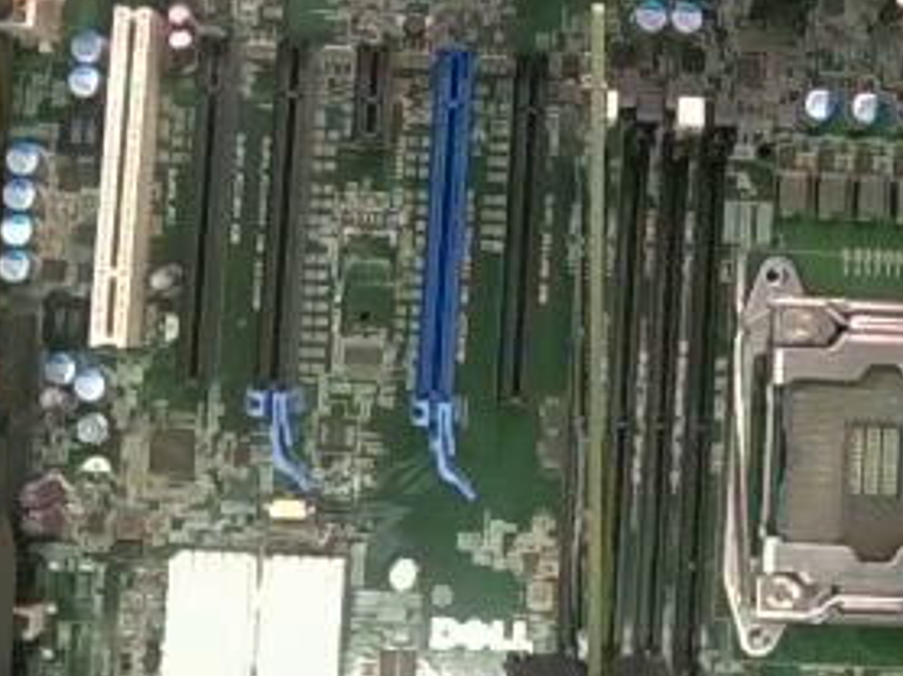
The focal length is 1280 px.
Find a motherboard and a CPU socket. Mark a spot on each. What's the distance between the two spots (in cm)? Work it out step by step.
Motherboard: pixel (898, 355), depth: about 32.9 cm
CPU socket: pixel (875, 459), depth: about 33.4 cm
Gap in the image plane: about 2.8 cm
Depth gap = 33.4 - 32.9 = 0.5 cm
Distance = sqrt(gap in the image plane^2 + depth gap^2) = sqrt(2.8^2 + 0.5^2) = 2.8 cm
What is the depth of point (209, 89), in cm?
32.7
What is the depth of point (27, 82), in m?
0.333
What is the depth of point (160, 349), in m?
0.331
